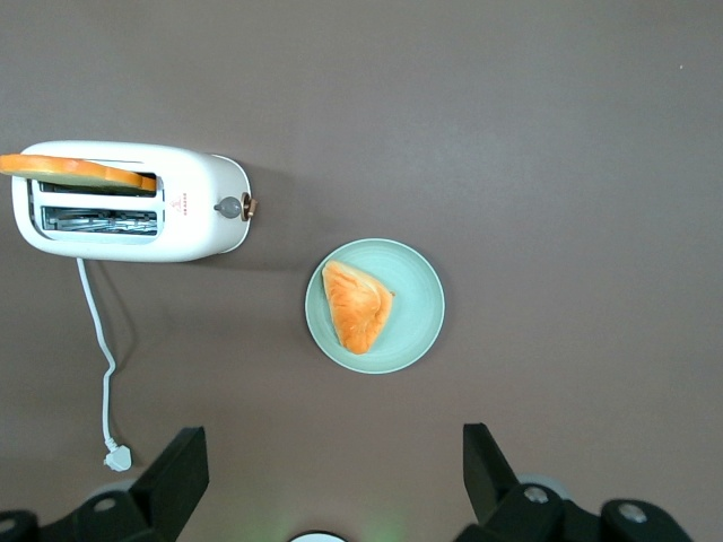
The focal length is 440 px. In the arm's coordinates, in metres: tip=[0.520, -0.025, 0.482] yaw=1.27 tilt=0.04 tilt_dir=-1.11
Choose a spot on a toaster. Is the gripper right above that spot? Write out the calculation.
Toaster: at (192, 209)
Spot straight below the gripper: (370, 258)
Offset right in the picture ≈ -0.187 m
Offset up in the picture ≈ 0.075 m
Picture right, in the arm's axes = (cos(yaw), sin(yaw)) = (cos(1.27), sin(1.27)) = (0.296, 0.955)
Picture up, in the arm's axes = (-sin(yaw), cos(yaw)) = (-0.955, 0.296)
Move = offset right × picture right + offset up × picture up = -0.187 × (0.296, 0.955) + 0.075 × (-0.955, 0.296) = (-0.127, -0.156) m
Goal = tip + move = (0.520, -0.025) + (-0.127, -0.156) = (0.393, -0.181) m
Length of the move = √((-0.127)² + (-0.156)²) = 0.201 m
Lined up (within 0.02 m)? 0.201 ≥ 0.02, so no
